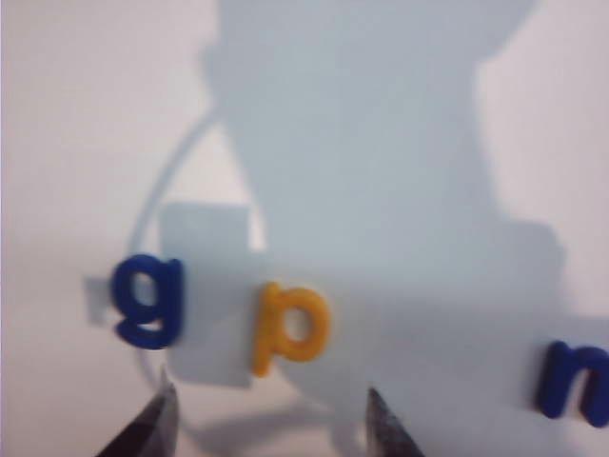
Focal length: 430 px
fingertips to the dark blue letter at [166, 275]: 6.1 centimeters.
